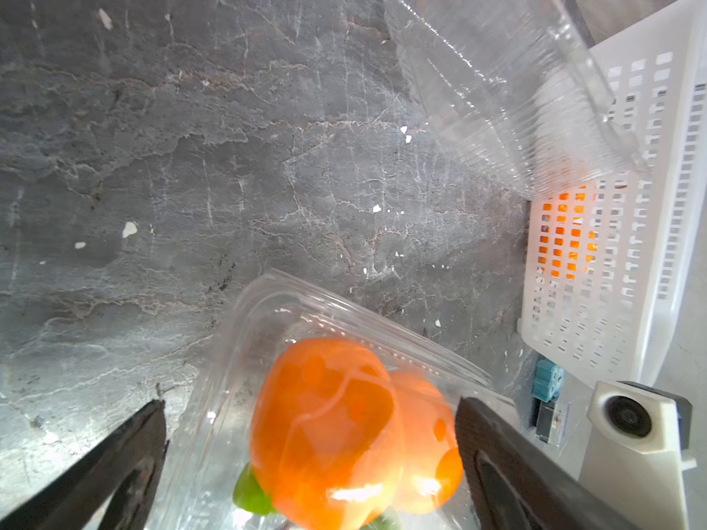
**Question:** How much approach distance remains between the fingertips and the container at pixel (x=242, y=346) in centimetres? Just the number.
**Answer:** 5.2

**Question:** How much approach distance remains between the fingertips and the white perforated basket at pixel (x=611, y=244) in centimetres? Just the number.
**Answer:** 16.7

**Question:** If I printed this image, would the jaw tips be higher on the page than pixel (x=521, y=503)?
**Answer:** Yes.

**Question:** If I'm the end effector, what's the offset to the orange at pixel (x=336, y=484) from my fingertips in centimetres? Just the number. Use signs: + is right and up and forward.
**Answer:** +0.8, -2.5, -0.5

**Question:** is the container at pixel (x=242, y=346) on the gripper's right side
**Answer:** No.

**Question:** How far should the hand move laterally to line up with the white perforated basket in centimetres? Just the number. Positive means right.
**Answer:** +25.4

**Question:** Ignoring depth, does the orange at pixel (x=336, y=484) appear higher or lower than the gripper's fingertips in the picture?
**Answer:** Lower.

